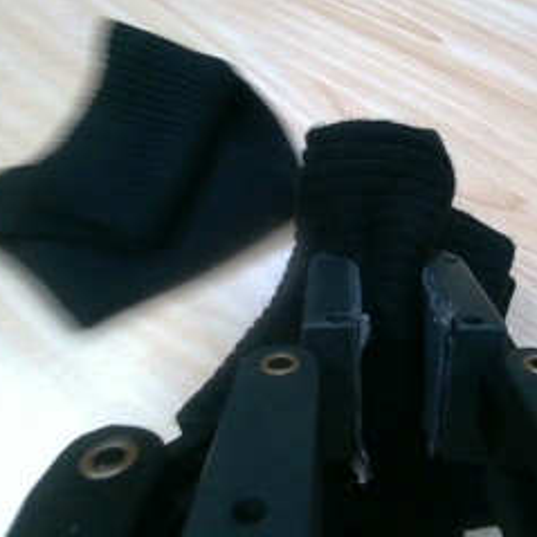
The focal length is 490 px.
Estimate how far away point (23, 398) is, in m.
0.145
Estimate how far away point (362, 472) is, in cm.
8.2
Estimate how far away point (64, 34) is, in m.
0.227
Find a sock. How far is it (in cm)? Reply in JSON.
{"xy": [160, 187], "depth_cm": 15.6}
